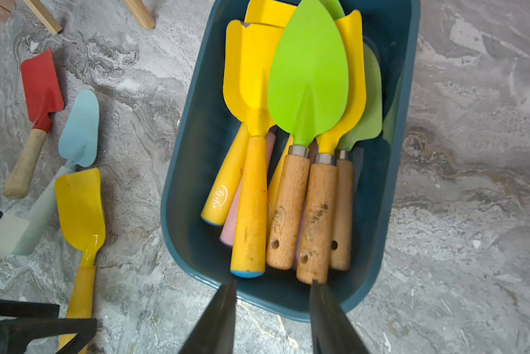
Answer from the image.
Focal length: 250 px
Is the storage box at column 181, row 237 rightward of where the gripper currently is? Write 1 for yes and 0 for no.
0
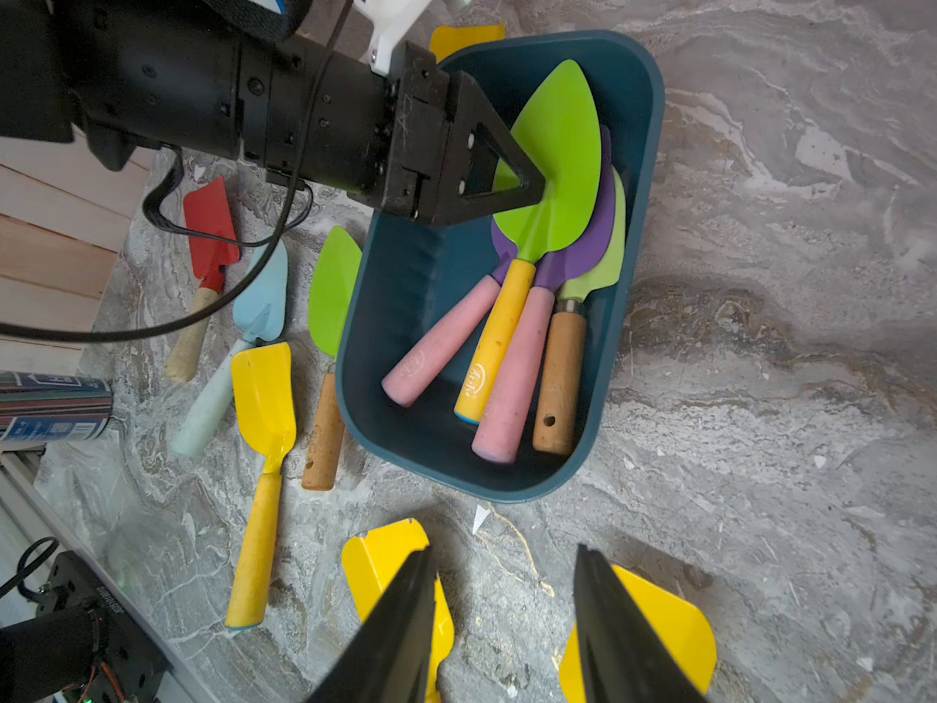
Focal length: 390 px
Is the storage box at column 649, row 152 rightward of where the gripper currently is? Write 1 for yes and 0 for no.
1
